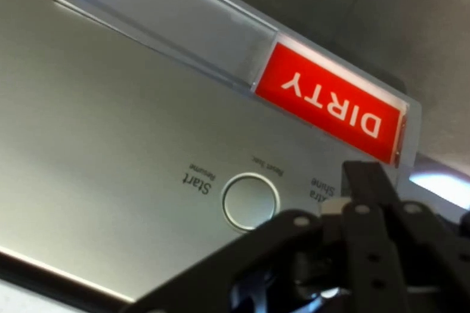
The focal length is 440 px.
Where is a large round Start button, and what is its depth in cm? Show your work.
Pixel: (250, 194)
Edges: (225, 214), (273, 184)
Span in the image = sqrt((273 - 225)**2 + (214 - 184)**2) = 57 px
Real span ~ 2.3 cm
Distance = focal length * real span / span in the image = 440 * 2.3 / 57 = 17.8 cm
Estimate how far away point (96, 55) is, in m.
0.172
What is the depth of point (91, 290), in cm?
14.7
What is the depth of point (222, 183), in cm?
16.9
